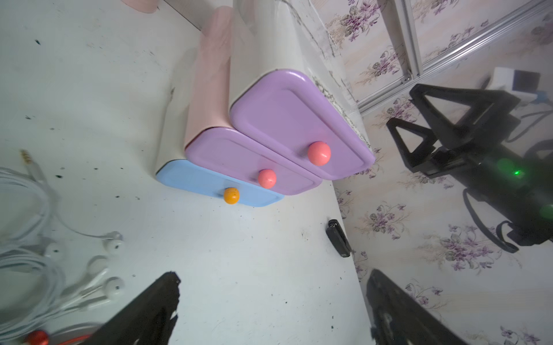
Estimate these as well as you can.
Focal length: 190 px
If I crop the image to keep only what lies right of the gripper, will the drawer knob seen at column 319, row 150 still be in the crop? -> yes
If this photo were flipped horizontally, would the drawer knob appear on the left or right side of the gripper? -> left
